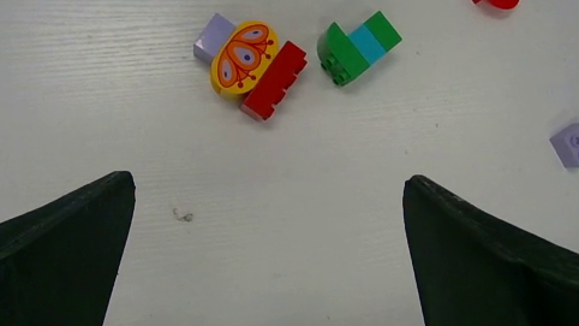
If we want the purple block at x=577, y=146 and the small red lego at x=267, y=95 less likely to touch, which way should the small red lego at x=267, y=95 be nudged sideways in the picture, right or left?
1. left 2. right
1
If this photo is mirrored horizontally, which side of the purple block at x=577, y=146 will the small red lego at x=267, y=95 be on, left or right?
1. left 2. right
2
